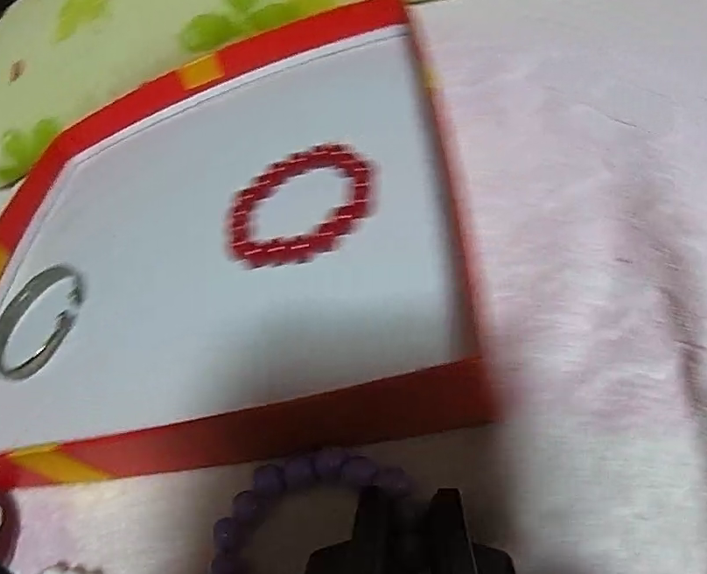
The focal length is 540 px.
Prompt: Is the pink cloth near <700, 272> out past 0.06 m from the camera?
Response: Yes

Prompt: Give me the range from the camera to the red box near <254, 443>. Give it in m.
Response: 0.140 m

Prompt: depth from camera for the purple beads near <297, 478>
Give it in m.
Response: 0.138 m

Prompt: So which is further, point <212, 459> or point <386, 1>?
Response: Point <386, 1>

Prompt: What depth does the camera see point <371, 251> at, in m?
Response: 0.186 m

Prompt: How much distance separates the camera from point <43, 558>, in m?
Response: 0.152 m

Prompt: How far away from the viewer does point <605, 532> sit, in m?
Response: 0.106 m

